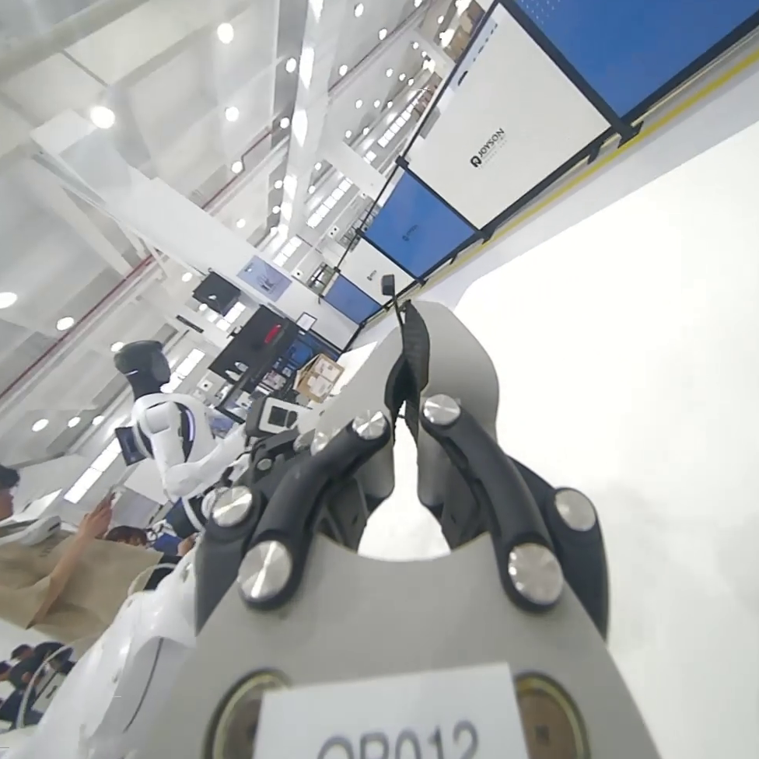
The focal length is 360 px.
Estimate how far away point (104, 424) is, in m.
5.148
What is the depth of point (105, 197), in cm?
324.1
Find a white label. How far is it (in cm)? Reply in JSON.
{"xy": [460, 714], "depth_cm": 4.2}
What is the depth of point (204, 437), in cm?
144.8
